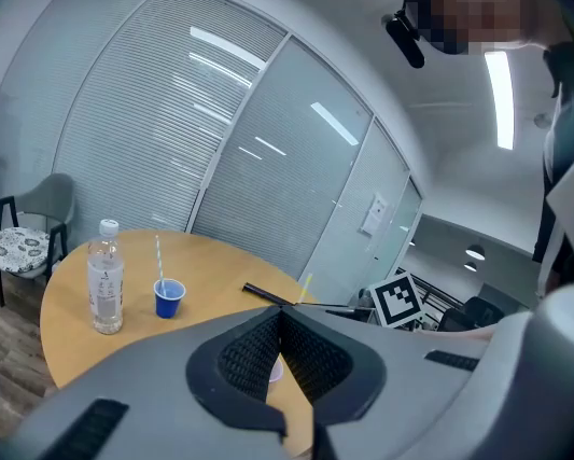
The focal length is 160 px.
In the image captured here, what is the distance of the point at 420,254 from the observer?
4431 millimetres

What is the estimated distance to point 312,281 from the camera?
1.69 metres

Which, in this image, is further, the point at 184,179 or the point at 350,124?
the point at 350,124

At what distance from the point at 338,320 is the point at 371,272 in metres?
2.53

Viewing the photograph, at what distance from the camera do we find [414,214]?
8.013 ft

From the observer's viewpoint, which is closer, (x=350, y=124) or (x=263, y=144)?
(x=263, y=144)

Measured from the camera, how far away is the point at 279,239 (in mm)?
1332

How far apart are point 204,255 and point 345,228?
4.539 ft

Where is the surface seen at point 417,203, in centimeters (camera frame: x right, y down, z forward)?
(225.7, -44.6, 239.2)

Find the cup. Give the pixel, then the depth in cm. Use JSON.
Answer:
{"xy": [275, 374], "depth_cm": 25.4}

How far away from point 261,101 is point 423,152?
8.806ft

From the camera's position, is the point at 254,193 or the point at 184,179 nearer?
the point at 184,179

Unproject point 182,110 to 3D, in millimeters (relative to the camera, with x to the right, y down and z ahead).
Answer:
(-624, -722, 730)

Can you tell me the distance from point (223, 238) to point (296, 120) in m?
1.03

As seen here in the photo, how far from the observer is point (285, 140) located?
1.09 meters

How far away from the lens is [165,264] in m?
0.50

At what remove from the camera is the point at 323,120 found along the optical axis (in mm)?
1160

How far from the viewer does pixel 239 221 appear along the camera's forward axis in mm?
1130
